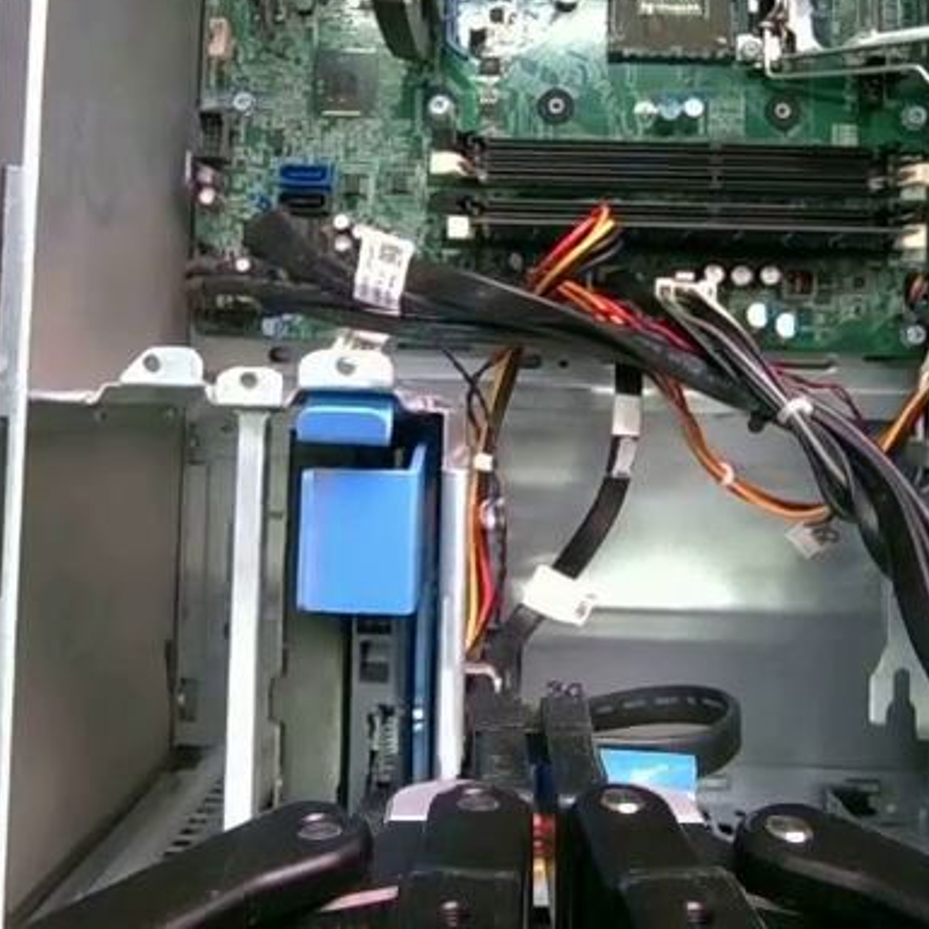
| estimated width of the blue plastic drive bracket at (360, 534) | 2.3 centimeters |
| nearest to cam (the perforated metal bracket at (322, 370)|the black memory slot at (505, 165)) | The perforated metal bracket |
